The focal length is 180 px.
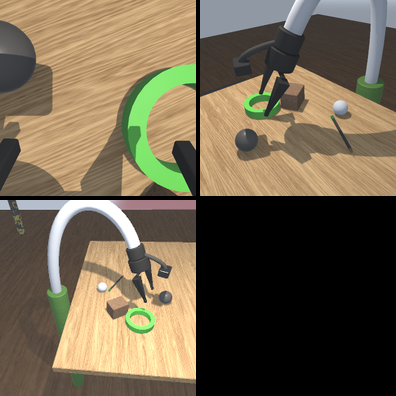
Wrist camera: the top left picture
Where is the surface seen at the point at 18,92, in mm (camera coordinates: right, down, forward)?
(-71, -5, 165)

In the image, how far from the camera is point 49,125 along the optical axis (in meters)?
0.168

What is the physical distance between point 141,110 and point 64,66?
0.078 metres

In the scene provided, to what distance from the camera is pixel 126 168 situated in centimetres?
17.6

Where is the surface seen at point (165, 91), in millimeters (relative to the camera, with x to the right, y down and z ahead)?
(55, -5, 150)

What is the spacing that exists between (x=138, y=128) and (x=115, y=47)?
76 millimetres

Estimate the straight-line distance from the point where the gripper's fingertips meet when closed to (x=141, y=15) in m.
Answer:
0.130

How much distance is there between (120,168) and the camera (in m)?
0.175

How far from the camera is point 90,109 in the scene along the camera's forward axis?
6.71 inches

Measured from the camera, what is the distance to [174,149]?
0.099m

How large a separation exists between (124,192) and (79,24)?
0.163m

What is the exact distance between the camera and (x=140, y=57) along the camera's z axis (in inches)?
6.76

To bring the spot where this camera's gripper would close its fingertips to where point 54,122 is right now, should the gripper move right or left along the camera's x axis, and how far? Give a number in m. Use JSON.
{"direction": "left", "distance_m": 0.039}

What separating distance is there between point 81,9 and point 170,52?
0.297ft

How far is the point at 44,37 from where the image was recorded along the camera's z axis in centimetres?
16.4

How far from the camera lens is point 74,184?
17.3 centimetres

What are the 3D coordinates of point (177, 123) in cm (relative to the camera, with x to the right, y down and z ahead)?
(7.6, 2.4, 17.7)

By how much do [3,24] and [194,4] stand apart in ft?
0.543

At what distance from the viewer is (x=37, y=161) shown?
16.9 cm

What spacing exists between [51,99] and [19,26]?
0.070 metres
